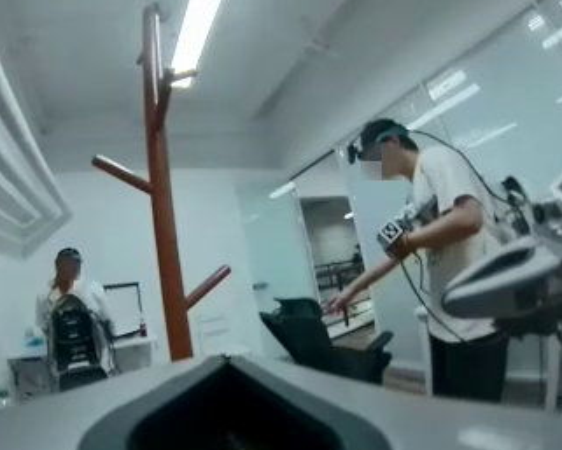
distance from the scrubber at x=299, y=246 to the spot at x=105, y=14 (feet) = Scrubber not visible
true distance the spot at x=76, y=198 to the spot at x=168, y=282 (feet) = 9.3
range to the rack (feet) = 1.1
